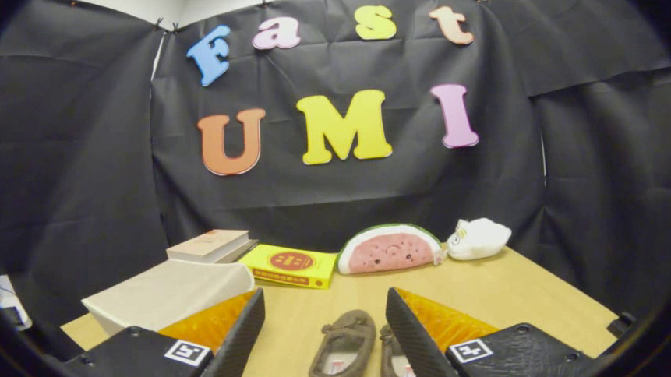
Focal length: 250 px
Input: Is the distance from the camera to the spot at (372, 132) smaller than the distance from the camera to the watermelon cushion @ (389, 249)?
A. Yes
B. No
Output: B
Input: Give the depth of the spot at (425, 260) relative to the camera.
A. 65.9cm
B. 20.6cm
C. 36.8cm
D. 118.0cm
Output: A
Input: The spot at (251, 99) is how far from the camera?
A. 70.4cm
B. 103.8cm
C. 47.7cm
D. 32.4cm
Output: B
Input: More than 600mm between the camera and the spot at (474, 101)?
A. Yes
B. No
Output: A
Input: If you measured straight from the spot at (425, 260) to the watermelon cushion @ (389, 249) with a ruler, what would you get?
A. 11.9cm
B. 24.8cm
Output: A
